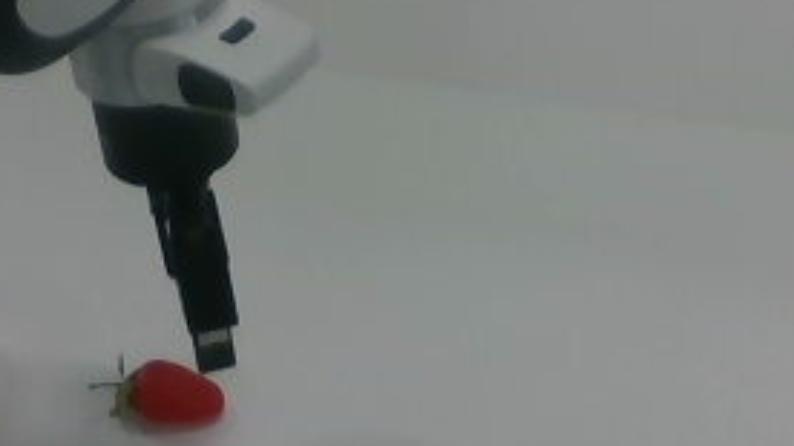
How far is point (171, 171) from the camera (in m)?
0.907
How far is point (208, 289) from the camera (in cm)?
90.5
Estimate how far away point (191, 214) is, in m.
0.919
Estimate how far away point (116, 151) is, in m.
0.912
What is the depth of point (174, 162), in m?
0.904
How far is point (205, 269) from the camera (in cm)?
90.8
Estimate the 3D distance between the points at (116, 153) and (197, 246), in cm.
6.6
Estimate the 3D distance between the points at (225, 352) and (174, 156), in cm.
11.8
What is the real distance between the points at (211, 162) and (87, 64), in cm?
8.7
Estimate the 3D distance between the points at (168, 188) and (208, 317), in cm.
7.1
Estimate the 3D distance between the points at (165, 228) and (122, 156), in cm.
5.2
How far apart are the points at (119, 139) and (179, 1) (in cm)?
8.9
